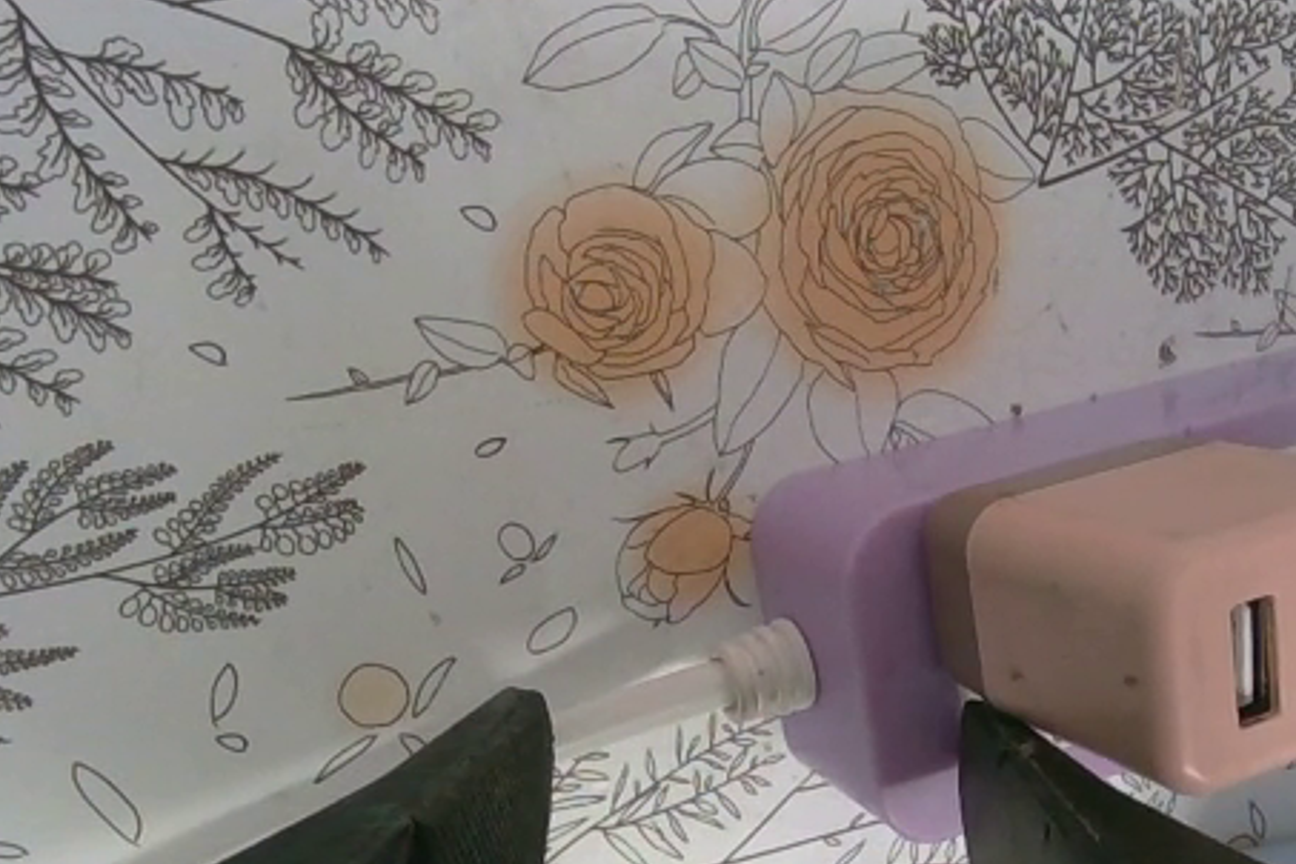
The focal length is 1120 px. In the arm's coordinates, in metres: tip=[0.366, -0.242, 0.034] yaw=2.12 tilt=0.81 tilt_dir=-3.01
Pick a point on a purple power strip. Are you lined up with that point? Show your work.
Purple power strip: at (874, 636)
Going straight down, the gripper lands at: (726, 703)
Offset right in the picture ≈ 0.012 m
Offset up in the picture ≈ 0.012 m
Picture right, in the arm's axes = (cos(yaw), sin(yaw)) = (cos(2.12), sin(2.12)) = (-0.522, 0.853)
Picture up, in the arm's axes = (-sin(yaw), cos(yaw)) = (-0.853, -0.522)
Move = offset right · picture right + offset up · picture up = 0.012 · (-0.522, 0.853) + 0.012 · (-0.853, -0.522) = (-0.017, 0.004) m
Goal = tip + move = (0.366, -0.242) + (-0.017, 0.004) = (0.349, -0.238) m
Length of the move = √((-0.017)² + 0.004²) = 0.017 m
Lined up (within 0.02 m)? 0.017 < 0.02, so yes
